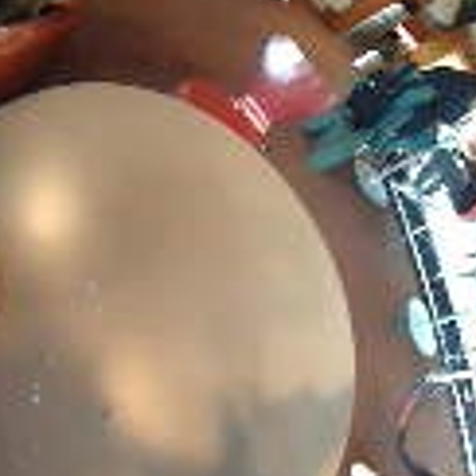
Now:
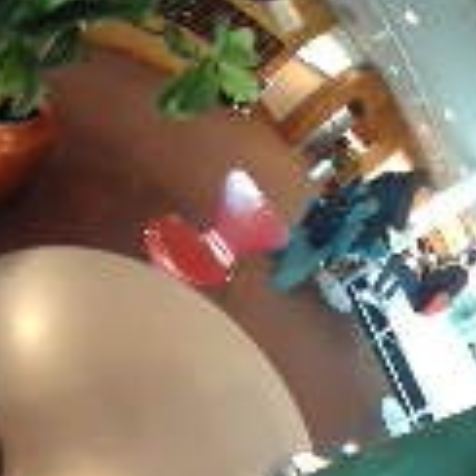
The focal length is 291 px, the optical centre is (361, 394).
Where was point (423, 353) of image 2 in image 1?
[457, 258]
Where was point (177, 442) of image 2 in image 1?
[195, 280]
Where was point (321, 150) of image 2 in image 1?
[369, 40]
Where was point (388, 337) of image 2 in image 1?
[422, 236]
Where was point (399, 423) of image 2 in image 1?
[423, 326]
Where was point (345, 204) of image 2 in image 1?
[394, 87]
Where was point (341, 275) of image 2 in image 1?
[379, 165]
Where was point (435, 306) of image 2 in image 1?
out of view
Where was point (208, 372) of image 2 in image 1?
[237, 212]
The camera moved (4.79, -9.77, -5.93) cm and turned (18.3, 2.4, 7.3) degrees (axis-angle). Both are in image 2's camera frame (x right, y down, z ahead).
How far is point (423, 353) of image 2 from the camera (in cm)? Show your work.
In image 1: (457, 258)
Lens distortion: too large to triangulate
Estimated depth ≈ 355.6 cm
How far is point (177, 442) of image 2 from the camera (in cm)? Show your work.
In image 1: (195, 280)
Lens distortion: too large to triangulate
Estimated depth ≈ 46.5 cm
